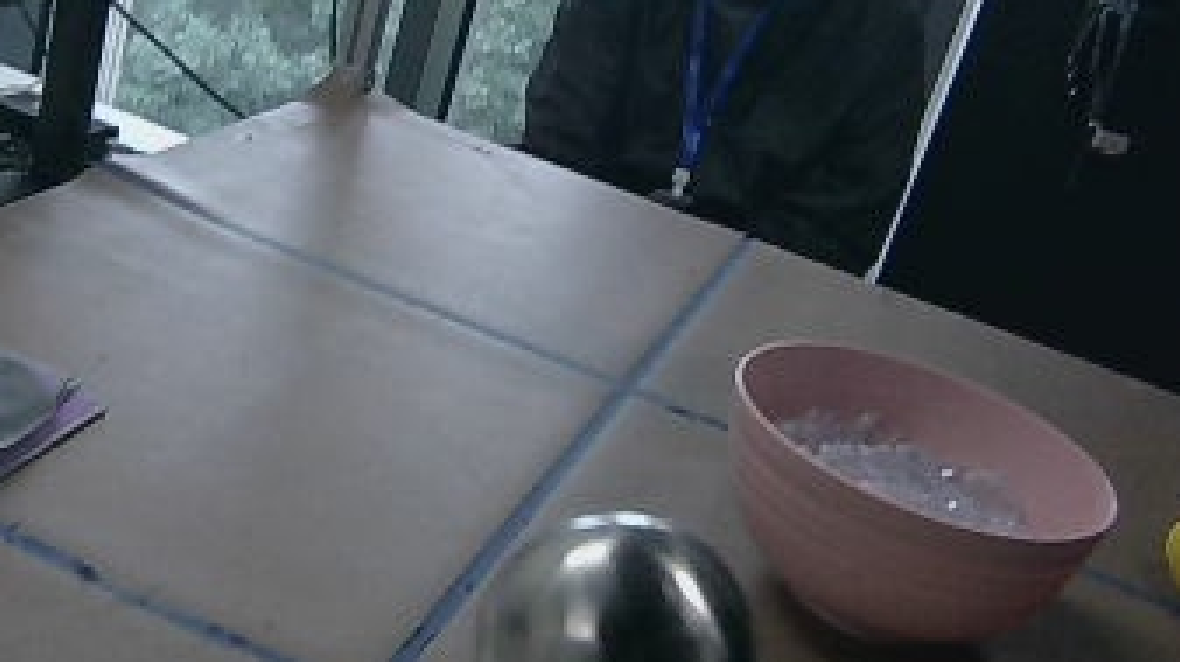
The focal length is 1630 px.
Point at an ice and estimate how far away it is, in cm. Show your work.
Pixel: (849, 432)
Opposite edges: (800, 418), (1024, 526)
Size in the image = √((1024 − 800)² + (526 − 418)²) = 249 px
Actual size ≈ 13.1 cm
Depth = focal length × actual size / size in the image = 1630 × 13.1 / 249 = 85.8 cm
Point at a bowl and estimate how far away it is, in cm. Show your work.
Pixel: (905, 516)
Opposite edges: (728, 447), (1080, 564)
Size in the image = √((1080 − 728)² + (564 − 447)²) = 371 px
Actual size ≈ 17.5 cm
Depth = focal length × actual size / size in the image = 1630 × 17.5 / 371 = 76.9 cm
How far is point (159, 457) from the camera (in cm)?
80.7
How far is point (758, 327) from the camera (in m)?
1.204
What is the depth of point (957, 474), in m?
0.909
